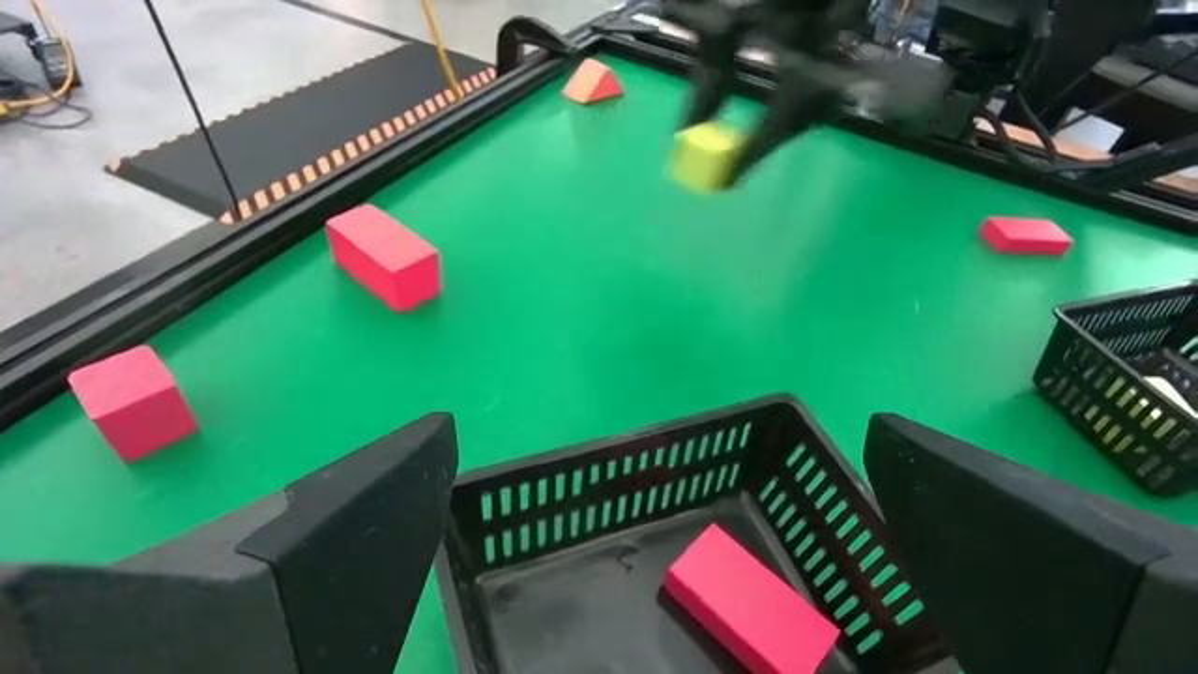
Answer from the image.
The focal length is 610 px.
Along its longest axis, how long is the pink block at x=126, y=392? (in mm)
About 41 mm.
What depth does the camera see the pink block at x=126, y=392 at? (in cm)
The pink block at x=126, y=392 sits about 24.2 cm away.
